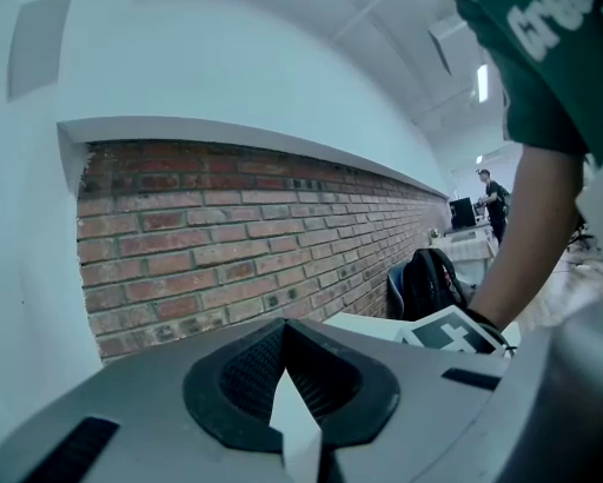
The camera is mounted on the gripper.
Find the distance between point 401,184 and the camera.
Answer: 62.7 inches
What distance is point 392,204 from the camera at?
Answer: 52.8 inches
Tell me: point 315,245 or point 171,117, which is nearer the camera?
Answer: Point 171,117
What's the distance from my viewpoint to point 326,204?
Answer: 32.3 inches
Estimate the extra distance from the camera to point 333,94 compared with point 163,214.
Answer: 18.8 inches
